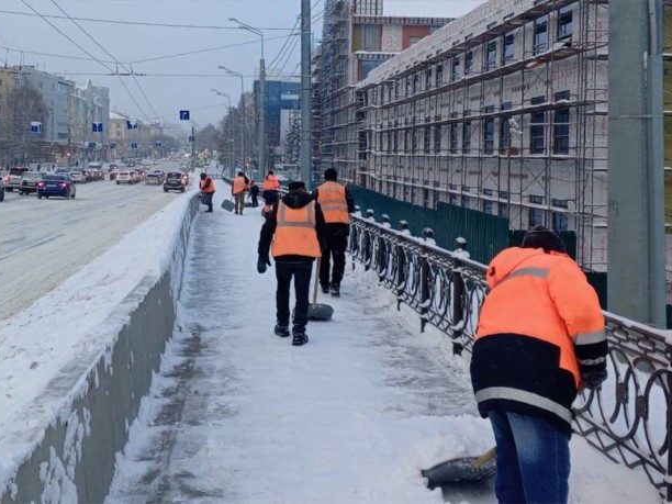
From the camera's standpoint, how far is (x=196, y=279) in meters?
13.9

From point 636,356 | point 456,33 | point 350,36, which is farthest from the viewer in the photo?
point 350,36

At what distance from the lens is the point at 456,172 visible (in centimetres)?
3571

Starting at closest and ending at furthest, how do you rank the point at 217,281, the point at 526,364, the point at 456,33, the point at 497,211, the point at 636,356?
the point at 526,364 < the point at 636,356 < the point at 217,281 < the point at 497,211 < the point at 456,33

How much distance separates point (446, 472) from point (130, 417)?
207 centimetres

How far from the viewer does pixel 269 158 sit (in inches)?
2996

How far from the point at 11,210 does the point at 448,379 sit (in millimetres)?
29880

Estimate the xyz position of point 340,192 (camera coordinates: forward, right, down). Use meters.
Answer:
(12.13, 0.07, -0.83)

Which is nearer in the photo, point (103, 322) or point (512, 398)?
point (512, 398)

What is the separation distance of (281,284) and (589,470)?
14.4ft

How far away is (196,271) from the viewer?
14933 mm

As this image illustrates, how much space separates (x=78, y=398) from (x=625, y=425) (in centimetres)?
309

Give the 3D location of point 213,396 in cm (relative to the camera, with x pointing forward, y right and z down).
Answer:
(685, -97, 115)

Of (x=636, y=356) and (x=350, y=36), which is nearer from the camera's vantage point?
(x=636, y=356)

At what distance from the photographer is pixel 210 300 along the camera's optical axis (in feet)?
38.7

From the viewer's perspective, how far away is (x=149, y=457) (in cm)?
539

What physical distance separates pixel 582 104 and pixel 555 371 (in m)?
19.3

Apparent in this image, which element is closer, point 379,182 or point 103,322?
point 103,322

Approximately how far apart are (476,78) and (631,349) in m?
26.8

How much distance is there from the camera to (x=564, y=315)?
12.0 ft

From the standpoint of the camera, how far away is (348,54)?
66006 millimetres

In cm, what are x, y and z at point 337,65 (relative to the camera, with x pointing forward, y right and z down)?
(6869, 13, -1486)

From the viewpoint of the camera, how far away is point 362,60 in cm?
6445
